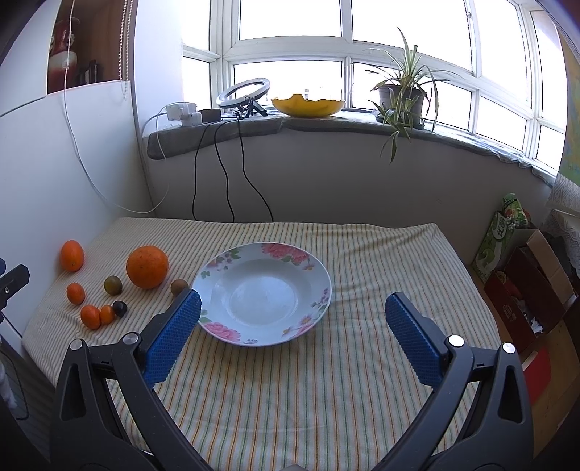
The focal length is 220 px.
depth gap the spot at x=142, y=270 vs the spot at x=388, y=386:
9.3 cm.
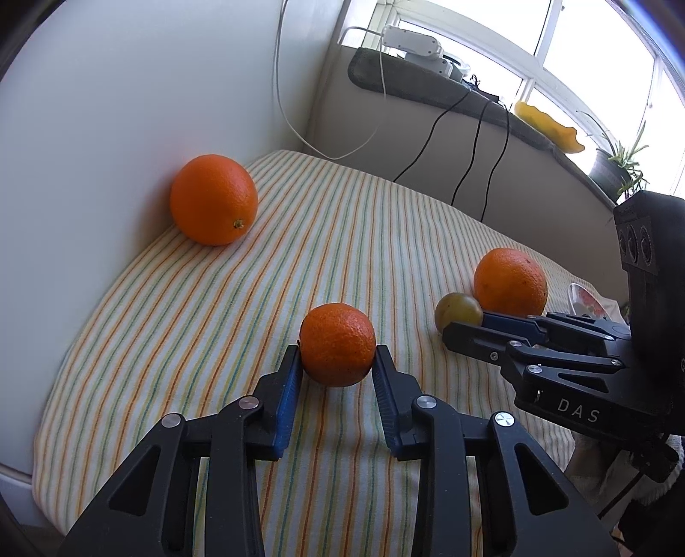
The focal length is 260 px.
depth gap the spot at x=157, y=288 vs the spot at x=264, y=400:
5.8 cm.
